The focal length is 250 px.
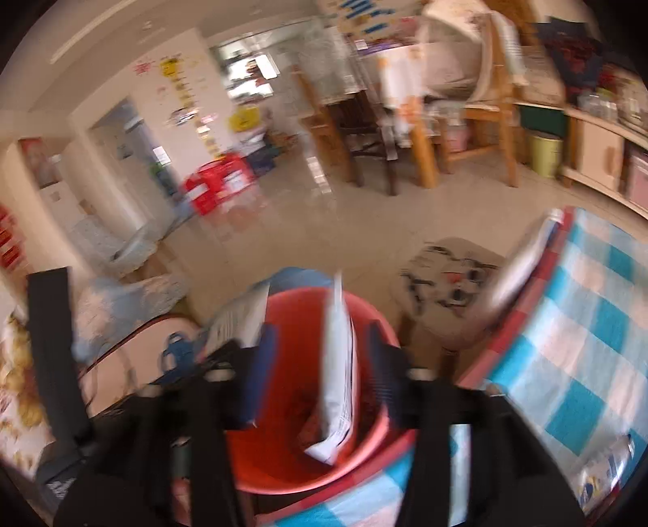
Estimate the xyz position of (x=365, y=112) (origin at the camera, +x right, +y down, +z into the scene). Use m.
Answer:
(0.225, -0.760, 1.062)

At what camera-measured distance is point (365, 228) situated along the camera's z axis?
4.031 feet

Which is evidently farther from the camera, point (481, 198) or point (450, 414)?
point (481, 198)

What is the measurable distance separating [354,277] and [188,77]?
3175 millimetres

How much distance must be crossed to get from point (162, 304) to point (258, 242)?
102.3 centimetres

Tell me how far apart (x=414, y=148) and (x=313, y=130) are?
35.20 inches

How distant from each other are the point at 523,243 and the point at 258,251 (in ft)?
4.73

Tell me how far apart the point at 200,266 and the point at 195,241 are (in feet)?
2.00

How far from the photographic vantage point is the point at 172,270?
1.95m

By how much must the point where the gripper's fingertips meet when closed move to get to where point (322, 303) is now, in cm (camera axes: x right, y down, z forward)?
(0.1, 0.6, 14.6)

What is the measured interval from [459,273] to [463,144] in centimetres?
139.3

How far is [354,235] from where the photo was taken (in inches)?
47.98

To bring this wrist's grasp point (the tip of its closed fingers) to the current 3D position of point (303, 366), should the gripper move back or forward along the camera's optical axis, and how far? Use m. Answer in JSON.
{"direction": "forward", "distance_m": 0.189}

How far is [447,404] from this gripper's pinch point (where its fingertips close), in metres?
0.08

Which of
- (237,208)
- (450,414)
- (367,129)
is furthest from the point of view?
(237,208)

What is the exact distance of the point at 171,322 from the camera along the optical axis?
579 millimetres

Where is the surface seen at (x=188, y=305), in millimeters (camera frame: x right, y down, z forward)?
(-403, 125, 676)

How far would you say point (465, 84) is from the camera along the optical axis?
0.83 metres

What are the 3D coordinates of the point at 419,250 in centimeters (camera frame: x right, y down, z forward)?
(40.8, -5.9, 96.8)

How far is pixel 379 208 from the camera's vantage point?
4.289ft

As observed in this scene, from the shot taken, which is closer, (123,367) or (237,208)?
(123,367)

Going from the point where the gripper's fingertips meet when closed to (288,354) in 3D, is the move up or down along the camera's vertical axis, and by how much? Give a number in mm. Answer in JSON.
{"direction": "down", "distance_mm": 81}

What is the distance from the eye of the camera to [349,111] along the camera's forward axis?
115.4 cm

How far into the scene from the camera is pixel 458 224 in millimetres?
976

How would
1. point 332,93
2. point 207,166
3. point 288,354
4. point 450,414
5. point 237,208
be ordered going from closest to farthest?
point 450,414, point 288,354, point 332,93, point 237,208, point 207,166

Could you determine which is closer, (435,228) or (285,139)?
(435,228)

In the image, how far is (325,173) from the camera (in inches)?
79.11
